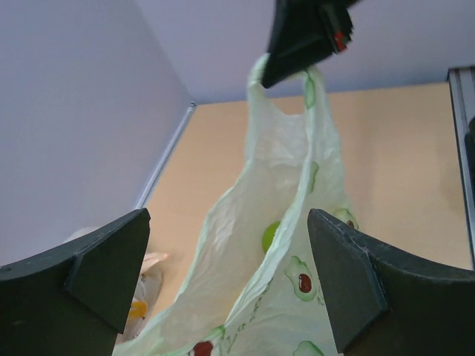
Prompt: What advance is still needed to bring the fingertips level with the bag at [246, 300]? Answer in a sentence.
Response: The bag at [246, 300] lies ahead of the gripper tips, along the gripper axis, by 0.6 cm.

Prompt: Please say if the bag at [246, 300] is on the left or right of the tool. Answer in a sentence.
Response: To bring the tool in line with the bag at [246, 300], nudge it right.

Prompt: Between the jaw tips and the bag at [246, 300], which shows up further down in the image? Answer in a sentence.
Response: In the image, the bag at [246, 300] appears further down.

